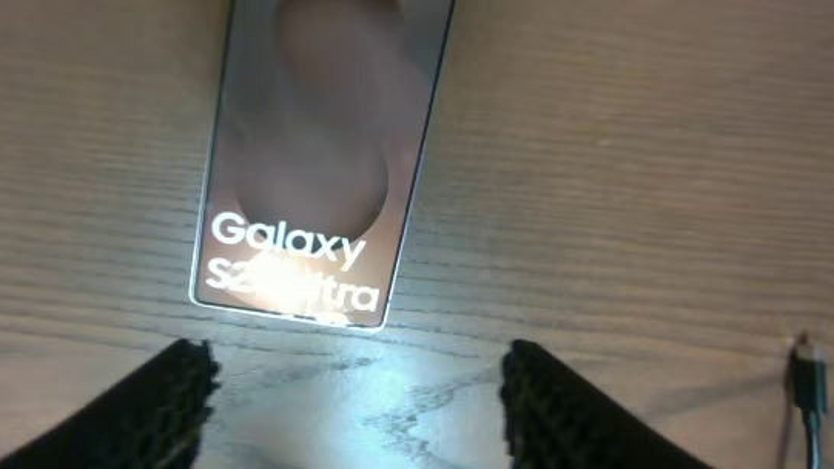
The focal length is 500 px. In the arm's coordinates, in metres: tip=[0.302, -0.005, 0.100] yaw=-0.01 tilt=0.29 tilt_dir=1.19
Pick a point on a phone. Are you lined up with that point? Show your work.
Phone: pixel (326, 116)
Going straight down, the gripper lands at: (329, 231)
Offset right in the image ≈ -0.001 m
Offset up in the image ≈ 0.043 m
Image right, in the arm's axes = (cos(yaw), sin(yaw)) = (cos(-0.01), sin(-0.01)) = (1.000, -0.010)
Image up, in the arm's axes = (-sin(yaw), cos(yaw)) = (0.010, 1.000)
Move = offset right · image right + offset up · image up = -0.001 · (1.000, -0.010) + 0.043 · (0.010, 1.000) = (-0.001, 0.043) m
Target = tip + move = (0.302, -0.005) + (-0.001, 0.043) = (0.301, 0.038) m
Distance to move = √((-0.001)² + 0.043²) = 0.043 m
Lined up (within 0.02 m)? 0.043 ≥ 0.02, so no
